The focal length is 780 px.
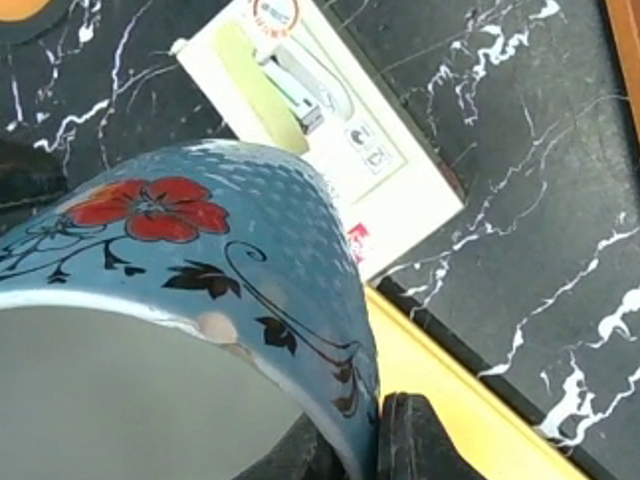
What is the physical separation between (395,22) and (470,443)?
0.182 m

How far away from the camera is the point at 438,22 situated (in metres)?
0.313

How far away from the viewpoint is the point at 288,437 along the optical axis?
0.115m

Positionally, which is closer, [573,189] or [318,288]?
[318,288]

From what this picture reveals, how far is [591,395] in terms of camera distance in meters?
0.324

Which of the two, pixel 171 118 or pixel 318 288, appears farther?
pixel 171 118

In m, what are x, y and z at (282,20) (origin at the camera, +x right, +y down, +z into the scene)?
(-0.013, -0.078, 0.292)

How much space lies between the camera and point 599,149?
12.07 inches

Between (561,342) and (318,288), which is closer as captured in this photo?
(318,288)

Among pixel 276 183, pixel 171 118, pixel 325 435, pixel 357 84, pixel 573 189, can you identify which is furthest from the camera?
pixel 171 118

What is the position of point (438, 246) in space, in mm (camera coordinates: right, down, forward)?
(51, 3, 329)

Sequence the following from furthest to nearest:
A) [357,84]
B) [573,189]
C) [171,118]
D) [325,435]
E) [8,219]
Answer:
[8,219] > [171,118] > [573,189] > [357,84] > [325,435]

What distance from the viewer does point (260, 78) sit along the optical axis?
11.74 inches

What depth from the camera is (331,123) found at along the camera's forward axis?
0.968 feet

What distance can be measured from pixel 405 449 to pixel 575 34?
0.240m

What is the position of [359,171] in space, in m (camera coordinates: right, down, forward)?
(0.015, -0.025, 0.296)

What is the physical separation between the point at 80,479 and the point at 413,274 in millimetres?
195

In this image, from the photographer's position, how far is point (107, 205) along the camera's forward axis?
12.8cm

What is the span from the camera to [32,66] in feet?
1.174

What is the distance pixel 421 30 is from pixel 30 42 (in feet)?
0.550

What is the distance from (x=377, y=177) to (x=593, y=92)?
0.093m

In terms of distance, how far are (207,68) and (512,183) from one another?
0.127 m

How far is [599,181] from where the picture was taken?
30.8 cm
